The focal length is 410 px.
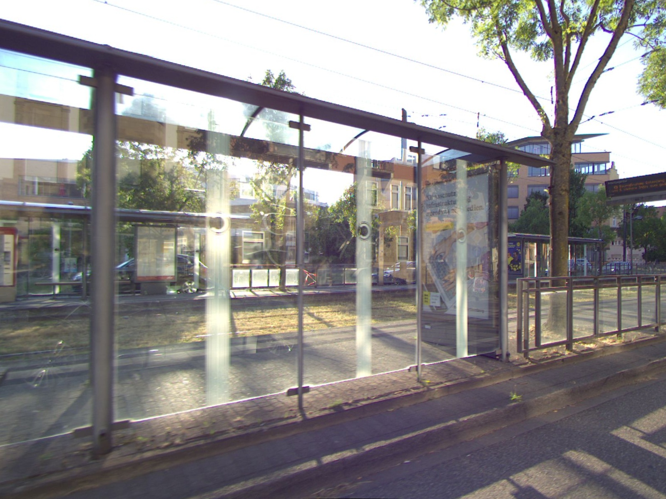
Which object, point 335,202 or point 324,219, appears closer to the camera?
point 335,202

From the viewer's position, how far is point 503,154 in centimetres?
471

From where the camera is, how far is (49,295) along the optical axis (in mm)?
12259

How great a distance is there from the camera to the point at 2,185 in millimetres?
52012

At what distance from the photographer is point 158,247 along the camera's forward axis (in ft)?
46.9

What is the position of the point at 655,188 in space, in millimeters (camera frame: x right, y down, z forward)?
(7733, -1415, 9407)

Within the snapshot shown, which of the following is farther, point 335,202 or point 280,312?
point 335,202

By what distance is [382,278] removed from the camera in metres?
22.1

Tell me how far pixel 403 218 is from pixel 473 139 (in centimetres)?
1310

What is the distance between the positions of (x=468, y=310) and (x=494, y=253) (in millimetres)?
773

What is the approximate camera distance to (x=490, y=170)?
476 cm

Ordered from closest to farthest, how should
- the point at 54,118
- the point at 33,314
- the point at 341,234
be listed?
the point at 54,118
the point at 33,314
the point at 341,234

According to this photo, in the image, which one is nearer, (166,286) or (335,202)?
(166,286)

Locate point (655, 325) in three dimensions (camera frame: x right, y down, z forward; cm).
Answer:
(563, 128, 684)

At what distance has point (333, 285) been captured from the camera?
1672 cm

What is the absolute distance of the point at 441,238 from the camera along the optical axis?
5479 mm

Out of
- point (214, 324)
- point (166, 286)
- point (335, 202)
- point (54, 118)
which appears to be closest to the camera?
point (54, 118)

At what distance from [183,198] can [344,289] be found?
14545mm

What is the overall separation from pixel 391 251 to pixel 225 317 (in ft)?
131

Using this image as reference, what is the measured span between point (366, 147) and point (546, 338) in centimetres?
380

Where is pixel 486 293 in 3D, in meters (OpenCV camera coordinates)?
(1.84, 0.50, 4.80)

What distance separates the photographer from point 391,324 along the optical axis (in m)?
6.74

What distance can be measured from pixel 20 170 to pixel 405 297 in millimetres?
56614
